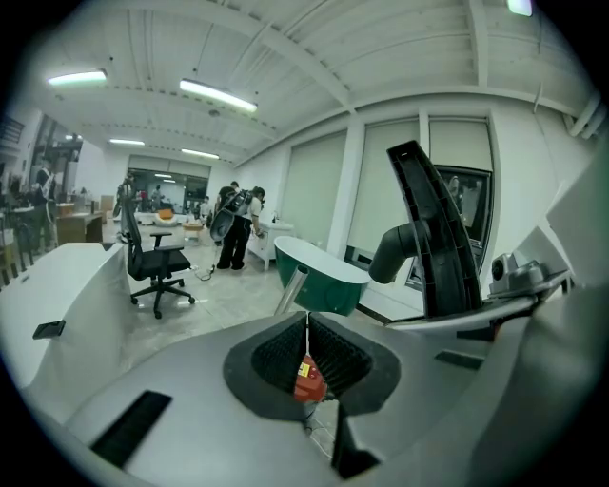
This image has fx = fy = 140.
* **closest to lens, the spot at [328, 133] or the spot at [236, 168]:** The spot at [328, 133]
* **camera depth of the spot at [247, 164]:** 4.2m
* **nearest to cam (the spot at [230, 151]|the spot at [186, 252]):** The spot at [186, 252]
